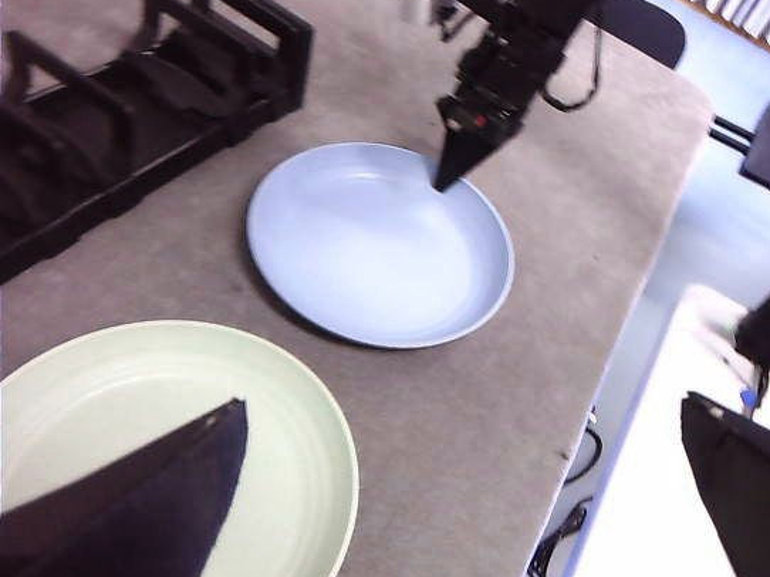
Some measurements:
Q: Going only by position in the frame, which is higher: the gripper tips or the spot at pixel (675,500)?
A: the gripper tips
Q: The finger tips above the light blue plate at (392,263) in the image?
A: no
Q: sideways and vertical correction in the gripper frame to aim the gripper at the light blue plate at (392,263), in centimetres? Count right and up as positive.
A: [-5.7, -8.7]
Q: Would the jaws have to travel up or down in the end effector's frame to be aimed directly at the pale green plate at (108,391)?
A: down
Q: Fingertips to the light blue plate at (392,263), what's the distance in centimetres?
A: 37.6
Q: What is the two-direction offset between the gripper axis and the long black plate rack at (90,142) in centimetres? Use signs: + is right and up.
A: [-26.9, +0.6]
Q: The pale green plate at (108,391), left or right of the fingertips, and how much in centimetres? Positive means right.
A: -20.1
